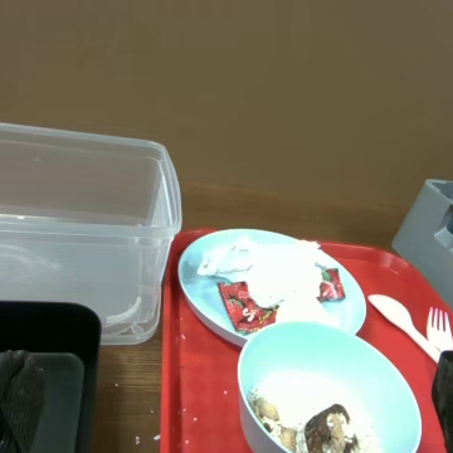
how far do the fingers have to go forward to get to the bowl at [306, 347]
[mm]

Around 167 millimetres

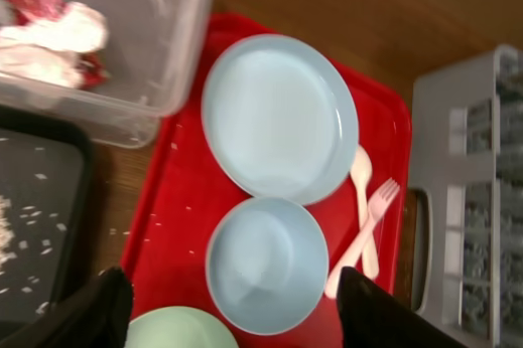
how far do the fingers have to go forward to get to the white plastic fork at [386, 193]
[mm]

Around 266 millimetres

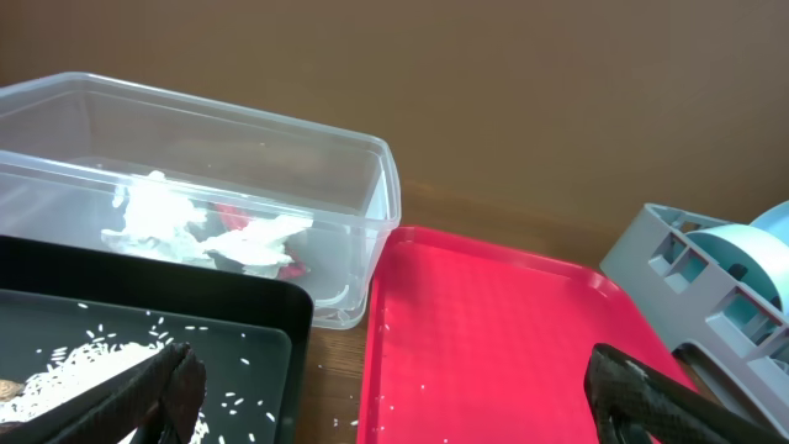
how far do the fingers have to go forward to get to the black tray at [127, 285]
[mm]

Around 165 millimetres

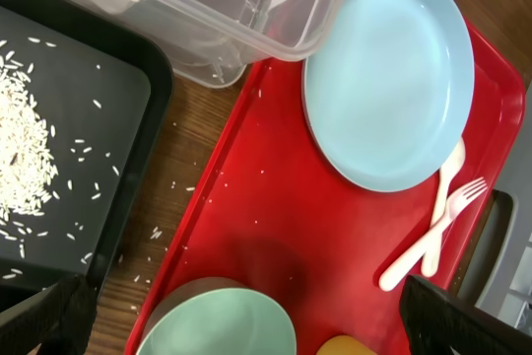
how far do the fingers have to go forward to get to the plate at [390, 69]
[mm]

Around 232 millimetres

